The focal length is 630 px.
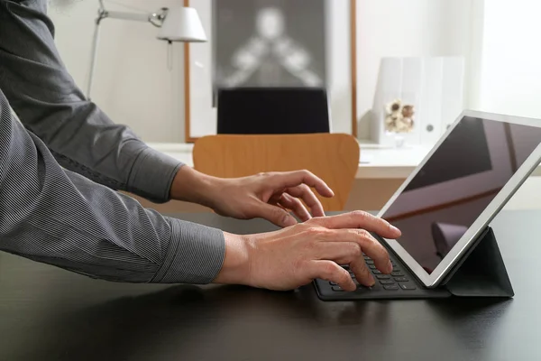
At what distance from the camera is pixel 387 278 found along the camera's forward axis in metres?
0.68

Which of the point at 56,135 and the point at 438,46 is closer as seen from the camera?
the point at 56,135

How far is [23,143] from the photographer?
0.56 metres

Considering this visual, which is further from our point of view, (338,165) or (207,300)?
(338,165)

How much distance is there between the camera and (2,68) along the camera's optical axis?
1096 mm

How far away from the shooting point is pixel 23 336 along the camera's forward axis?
526 millimetres

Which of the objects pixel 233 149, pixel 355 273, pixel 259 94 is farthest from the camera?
pixel 259 94

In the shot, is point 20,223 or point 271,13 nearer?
point 20,223

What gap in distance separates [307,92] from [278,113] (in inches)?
5.6

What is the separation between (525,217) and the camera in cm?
105

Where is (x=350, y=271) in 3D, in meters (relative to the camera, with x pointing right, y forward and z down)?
(0.09, 0.69, 0.10)

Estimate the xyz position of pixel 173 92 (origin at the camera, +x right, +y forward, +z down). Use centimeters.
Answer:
(-42, 273, -38)

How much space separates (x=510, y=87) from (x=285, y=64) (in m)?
0.93

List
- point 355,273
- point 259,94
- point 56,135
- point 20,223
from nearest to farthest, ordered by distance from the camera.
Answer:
point 20,223 < point 355,273 < point 56,135 < point 259,94

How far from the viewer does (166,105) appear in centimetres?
274

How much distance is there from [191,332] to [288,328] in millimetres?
83

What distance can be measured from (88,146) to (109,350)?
660mm

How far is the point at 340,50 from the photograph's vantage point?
2715 millimetres

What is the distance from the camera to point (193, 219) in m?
1.02

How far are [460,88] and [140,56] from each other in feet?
4.44

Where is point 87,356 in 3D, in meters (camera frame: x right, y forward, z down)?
(-0.14, 0.48, 0.14)

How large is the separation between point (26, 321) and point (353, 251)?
314 mm

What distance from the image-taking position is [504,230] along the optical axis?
3.08ft
